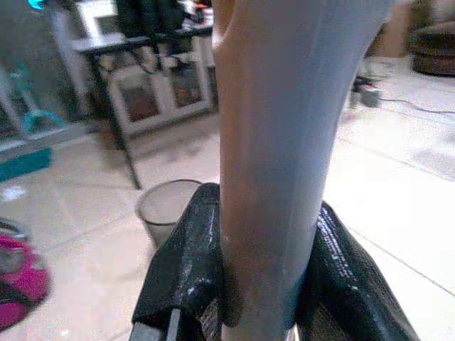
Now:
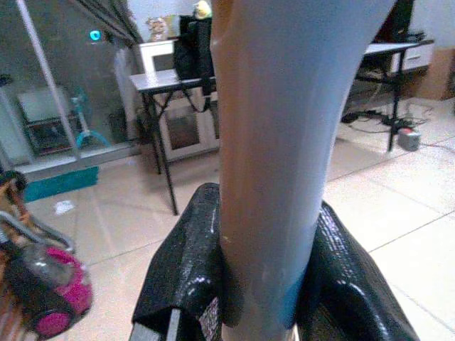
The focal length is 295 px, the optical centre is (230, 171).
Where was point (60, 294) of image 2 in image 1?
[8, 282]
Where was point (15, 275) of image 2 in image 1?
out of view
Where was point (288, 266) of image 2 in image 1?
on the gripper
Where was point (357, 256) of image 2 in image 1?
on the gripper
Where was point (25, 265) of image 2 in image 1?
out of view
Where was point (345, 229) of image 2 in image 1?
on the gripper
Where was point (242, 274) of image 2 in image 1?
on the gripper
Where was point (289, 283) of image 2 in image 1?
on the gripper
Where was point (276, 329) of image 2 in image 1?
on the gripper
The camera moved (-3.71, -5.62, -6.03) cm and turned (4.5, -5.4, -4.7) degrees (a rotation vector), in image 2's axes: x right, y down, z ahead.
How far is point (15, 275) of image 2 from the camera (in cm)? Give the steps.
Same point in image 1: out of view, so can't triangulate
Estimated depth ~ 86.8 cm
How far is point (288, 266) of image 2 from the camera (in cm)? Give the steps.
Same point in image 1: it moves with the camera, so can't triangulate
Estimated depth ~ 6.0 cm
